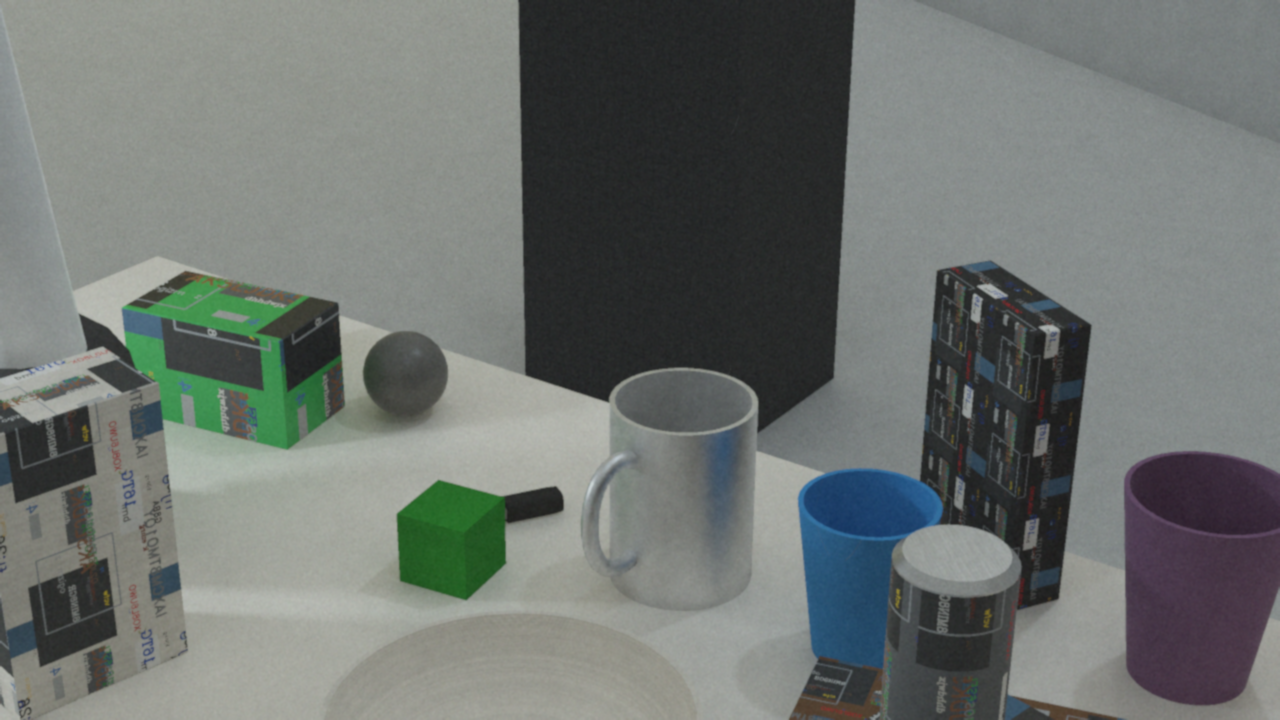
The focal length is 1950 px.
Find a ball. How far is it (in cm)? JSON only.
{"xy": [405, 373], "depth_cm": 127.0}
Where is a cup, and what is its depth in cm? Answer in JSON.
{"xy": [1198, 575], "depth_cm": 97.3}
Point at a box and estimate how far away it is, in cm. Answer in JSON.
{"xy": [1005, 415], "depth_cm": 105.7}
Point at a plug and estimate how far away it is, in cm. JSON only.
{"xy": [533, 504], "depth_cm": 117.7}
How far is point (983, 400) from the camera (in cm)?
107.5
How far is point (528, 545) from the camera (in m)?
1.155
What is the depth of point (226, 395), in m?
1.262
